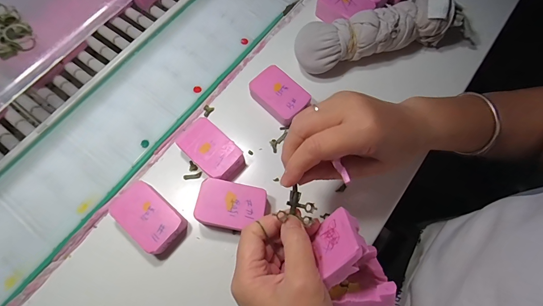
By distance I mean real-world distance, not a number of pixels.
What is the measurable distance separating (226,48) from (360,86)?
18.9cm

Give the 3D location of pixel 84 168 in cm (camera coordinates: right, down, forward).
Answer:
(-21.7, 1.8, 33.9)

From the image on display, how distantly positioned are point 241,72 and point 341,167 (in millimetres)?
228

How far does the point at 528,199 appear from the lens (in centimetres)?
25.4

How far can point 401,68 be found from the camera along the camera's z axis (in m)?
0.405

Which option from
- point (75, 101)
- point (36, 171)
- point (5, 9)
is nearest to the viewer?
point (5, 9)

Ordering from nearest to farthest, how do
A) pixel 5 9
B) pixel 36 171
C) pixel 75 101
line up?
1. pixel 5 9
2. pixel 36 171
3. pixel 75 101

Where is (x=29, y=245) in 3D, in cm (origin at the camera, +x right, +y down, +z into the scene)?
(-25.5, 9.7, 30.6)

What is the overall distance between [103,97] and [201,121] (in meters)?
0.138

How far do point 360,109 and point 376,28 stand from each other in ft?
0.604

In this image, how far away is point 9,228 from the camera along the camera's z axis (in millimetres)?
312

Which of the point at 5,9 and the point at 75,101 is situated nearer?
the point at 5,9

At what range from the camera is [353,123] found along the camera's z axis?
8.44 inches

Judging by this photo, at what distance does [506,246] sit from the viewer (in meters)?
0.223

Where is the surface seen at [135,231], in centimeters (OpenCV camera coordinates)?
(-14.0, 8.0, 30.0)

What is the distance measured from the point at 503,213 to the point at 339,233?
15.9 cm

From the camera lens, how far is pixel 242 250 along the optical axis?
0.747 ft

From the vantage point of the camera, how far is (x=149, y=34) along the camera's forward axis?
0.413 metres

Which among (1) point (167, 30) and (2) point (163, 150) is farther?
(1) point (167, 30)

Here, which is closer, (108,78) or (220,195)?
(220,195)

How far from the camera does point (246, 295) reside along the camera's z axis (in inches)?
8.08

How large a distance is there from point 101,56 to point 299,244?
37.9cm

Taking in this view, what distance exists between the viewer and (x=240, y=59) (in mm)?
396
